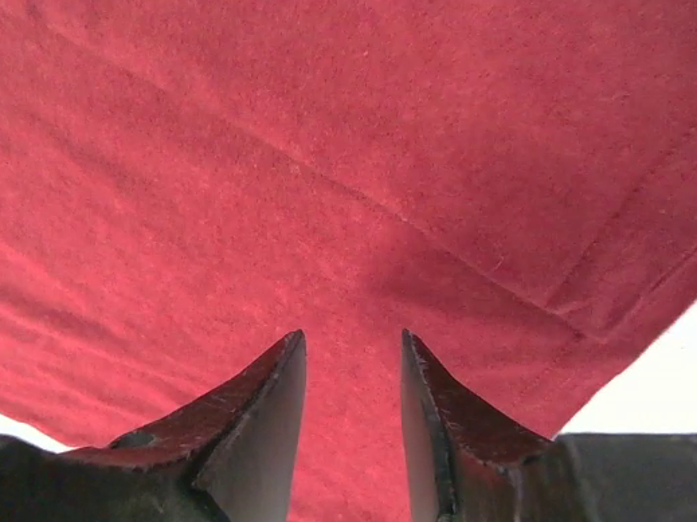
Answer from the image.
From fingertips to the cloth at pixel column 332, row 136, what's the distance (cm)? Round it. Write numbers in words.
six centimetres
